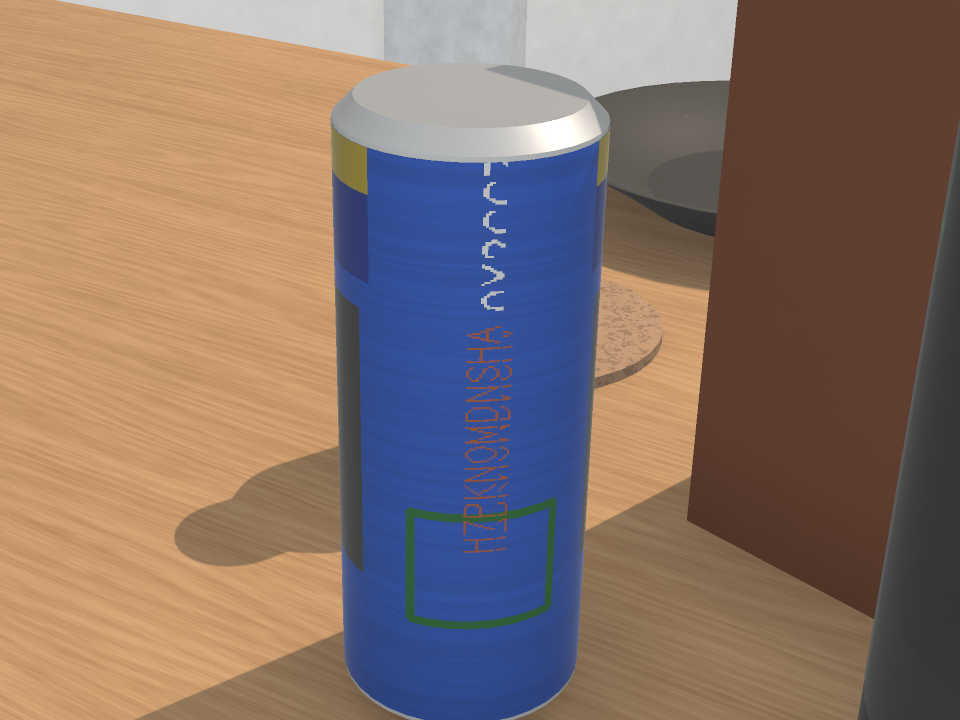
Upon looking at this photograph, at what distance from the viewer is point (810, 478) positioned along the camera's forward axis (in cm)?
35.4

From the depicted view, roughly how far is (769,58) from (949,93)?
0.045 m

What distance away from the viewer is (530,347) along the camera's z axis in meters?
0.271

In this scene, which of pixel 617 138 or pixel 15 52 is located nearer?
pixel 617 138

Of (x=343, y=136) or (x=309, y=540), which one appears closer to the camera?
(x=343, y=136)

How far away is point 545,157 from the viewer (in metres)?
0.256

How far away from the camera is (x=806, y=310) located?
0.340 metres

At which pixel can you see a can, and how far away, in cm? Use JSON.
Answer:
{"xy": [465, 381], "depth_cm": 27.1}

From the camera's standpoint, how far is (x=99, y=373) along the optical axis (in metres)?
0.462

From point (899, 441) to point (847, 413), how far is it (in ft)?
0.047

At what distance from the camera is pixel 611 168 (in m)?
0.623

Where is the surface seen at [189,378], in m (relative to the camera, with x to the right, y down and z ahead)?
(-0.092, 0.006, 0.460)

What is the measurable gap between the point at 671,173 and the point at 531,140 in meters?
0.395

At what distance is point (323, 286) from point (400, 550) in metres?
0.249

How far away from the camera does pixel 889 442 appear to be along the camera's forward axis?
0.333 meters

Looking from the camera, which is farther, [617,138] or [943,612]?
[617,138]

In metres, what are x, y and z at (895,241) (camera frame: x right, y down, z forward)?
(0.091, -0.026, 0.317)

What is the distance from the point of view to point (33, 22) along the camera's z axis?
2.909 ft
